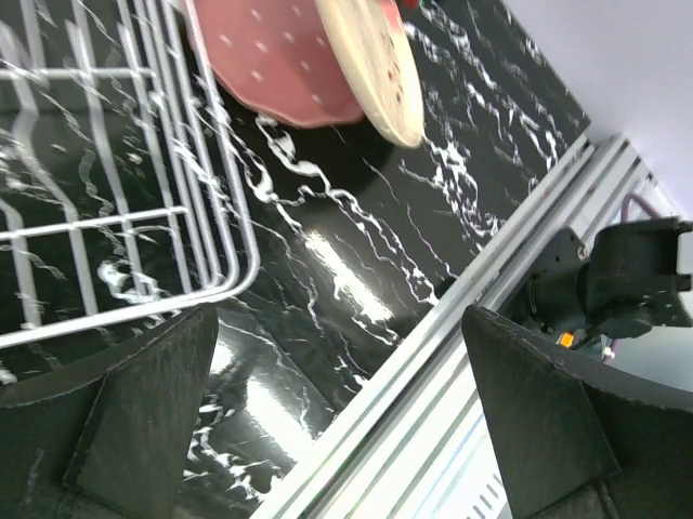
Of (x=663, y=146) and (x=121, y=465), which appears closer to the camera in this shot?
(x=121, y=465)

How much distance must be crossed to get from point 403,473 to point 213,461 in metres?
0.15

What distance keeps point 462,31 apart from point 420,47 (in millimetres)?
77

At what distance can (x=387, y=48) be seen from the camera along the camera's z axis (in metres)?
0.36

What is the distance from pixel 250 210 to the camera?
34.6 centimetres

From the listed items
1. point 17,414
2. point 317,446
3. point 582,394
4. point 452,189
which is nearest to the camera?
point 17,414

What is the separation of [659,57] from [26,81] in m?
0.65

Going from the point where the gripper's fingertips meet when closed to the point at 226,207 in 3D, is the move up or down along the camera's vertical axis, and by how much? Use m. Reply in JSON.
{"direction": "up", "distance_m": 0.065}

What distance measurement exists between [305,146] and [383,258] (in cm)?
12.4

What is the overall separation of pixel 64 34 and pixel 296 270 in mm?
252

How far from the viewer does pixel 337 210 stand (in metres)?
0.38

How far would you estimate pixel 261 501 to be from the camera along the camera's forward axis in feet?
0.98

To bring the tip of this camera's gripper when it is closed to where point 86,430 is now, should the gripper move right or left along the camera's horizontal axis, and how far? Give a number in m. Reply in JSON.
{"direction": "left", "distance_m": 0.044}

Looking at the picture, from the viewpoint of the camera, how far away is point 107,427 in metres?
0.08

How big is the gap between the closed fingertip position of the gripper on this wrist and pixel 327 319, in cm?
20.5

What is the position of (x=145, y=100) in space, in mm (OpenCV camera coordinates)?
(-160, -129, 331)

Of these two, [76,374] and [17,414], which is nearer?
[17,414]

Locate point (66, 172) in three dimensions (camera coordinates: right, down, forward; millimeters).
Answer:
(-200, -65, 296)

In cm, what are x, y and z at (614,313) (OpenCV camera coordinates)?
(21.2, 3.9, 33.3)

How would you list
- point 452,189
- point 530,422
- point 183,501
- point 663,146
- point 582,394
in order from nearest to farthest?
point 582,394 → point 530,422 → point 183,501 → point 452,189 → point 663,146

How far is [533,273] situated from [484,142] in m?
0.16

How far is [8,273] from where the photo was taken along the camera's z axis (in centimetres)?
26.9

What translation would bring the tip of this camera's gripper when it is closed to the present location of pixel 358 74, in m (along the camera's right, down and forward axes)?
(0.009, -0.149, 0.138)

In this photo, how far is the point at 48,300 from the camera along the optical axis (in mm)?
275

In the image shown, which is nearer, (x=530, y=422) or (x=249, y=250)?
(x=530, y=422)

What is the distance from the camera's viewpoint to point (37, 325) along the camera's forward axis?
269 millimetres

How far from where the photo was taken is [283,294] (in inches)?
13.44
